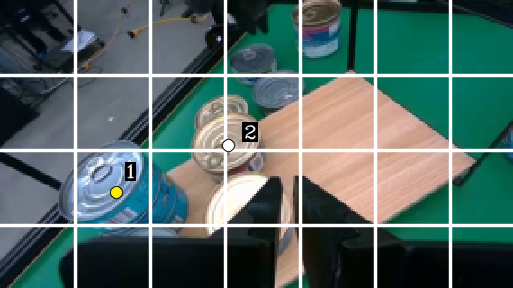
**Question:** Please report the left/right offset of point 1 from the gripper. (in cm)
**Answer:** Probably 13.5cm left.

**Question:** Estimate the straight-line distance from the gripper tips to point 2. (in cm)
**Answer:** 18.8cm, roughly.

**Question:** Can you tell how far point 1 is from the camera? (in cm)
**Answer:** About 22.6cm from the camera.

